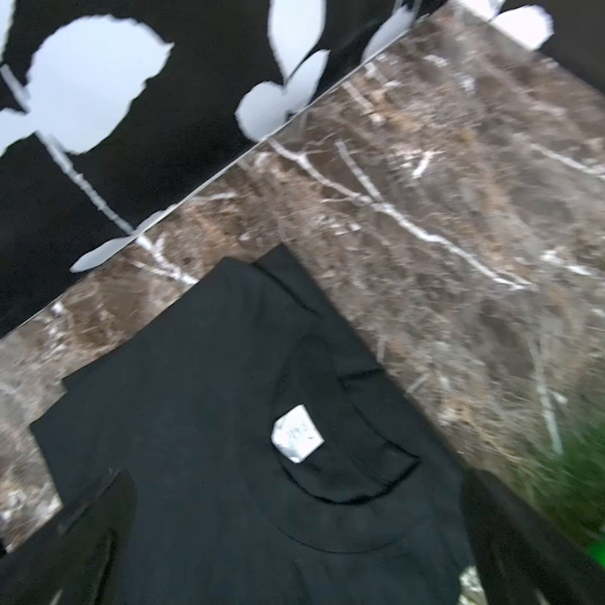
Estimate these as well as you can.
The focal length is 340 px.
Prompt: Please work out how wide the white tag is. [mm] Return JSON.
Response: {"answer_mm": 30}

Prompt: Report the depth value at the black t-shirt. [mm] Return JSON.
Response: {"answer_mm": 226}

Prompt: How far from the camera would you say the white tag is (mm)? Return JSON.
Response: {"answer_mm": 246}

